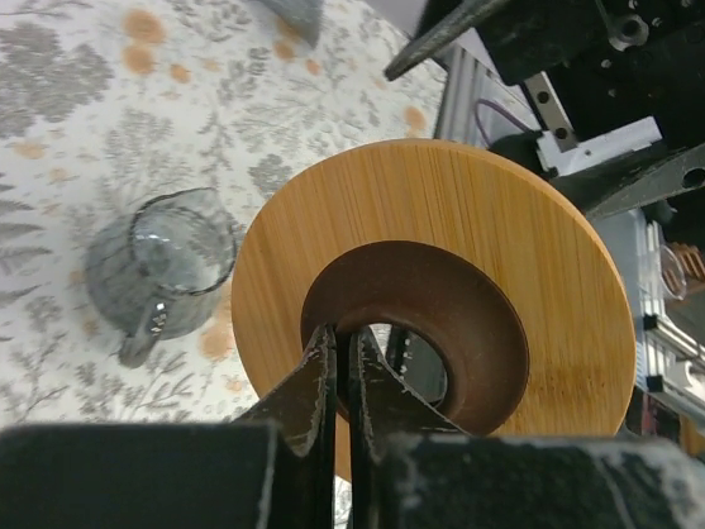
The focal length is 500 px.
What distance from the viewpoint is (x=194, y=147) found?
48.3cm

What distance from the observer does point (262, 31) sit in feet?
1.903

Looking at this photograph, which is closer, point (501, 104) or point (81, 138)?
point (81, 138)

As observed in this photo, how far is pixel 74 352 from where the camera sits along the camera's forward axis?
14.64 inches

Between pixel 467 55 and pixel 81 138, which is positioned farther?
pixel 467 55

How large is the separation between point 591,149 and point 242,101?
1.249ft

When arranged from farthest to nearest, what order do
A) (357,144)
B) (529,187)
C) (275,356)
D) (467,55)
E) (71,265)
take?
(467,55) > (357,144) > (71,265) > (275,356) > (529,187)

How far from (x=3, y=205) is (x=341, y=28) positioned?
1.529 feet

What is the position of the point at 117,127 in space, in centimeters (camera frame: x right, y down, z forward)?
(-21.2, -12.3, 44.5)

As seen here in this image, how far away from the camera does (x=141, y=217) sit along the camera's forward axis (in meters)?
0.339

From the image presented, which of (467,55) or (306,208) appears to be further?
(467,55)

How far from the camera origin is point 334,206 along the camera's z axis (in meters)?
0.138

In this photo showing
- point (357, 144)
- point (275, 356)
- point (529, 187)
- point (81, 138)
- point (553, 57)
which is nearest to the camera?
point (529, 187)

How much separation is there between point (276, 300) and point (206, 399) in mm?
304

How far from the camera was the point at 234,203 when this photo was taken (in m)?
0.491

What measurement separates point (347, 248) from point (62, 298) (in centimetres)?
32.7

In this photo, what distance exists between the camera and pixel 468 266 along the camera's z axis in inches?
5.34

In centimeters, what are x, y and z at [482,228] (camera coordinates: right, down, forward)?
(3.4, -0.9, 13.2)

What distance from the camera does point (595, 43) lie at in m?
0.205

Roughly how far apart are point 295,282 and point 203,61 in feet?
1.487

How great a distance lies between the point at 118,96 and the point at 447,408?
438mm

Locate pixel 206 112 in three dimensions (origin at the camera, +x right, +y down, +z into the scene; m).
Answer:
(-0.148, -0.155, 0.504)

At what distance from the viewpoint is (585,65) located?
0.224 m
